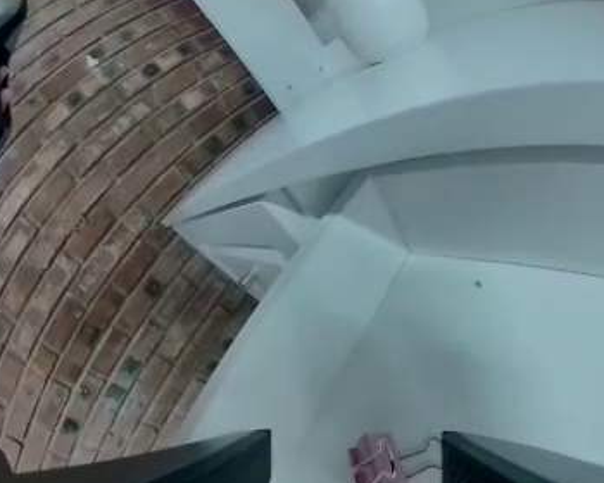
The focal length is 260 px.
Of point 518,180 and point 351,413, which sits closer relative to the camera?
point 518,180

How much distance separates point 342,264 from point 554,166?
12.3 cm

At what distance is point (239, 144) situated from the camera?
0.70 meters

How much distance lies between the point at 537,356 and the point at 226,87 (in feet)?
2.67

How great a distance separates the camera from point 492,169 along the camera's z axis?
0.11 metres

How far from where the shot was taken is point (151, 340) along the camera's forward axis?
56.1 cm

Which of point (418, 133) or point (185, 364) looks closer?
point (418, 133)

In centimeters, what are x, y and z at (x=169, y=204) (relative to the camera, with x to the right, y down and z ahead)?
(-30.4, -9.3, 60.7)

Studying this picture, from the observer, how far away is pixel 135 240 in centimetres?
56.1

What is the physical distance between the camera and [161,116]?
59.0 cm

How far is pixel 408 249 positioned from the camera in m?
0.20

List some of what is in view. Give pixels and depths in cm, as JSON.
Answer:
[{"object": "pink binder clip", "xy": [378, 480], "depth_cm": 8.4}]

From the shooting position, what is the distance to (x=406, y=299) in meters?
0.17

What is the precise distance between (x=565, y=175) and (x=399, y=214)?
4.17 inches

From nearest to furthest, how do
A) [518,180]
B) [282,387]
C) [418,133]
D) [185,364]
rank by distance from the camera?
[418,133] < [518,180] < [282,387] < [185,364]

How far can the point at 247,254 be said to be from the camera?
305 mm

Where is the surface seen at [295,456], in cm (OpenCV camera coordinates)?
(-1.0, 13.4, 13.2)

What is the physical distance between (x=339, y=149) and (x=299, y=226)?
0.281 feet
